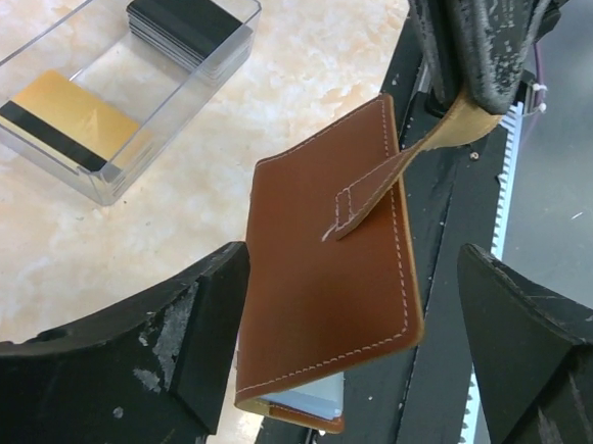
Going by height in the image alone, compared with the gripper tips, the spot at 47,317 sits lower.
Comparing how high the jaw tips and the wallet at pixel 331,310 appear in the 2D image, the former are higher.
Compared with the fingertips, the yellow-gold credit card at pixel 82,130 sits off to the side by 188mm left.
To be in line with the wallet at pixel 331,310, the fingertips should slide 5mm left.
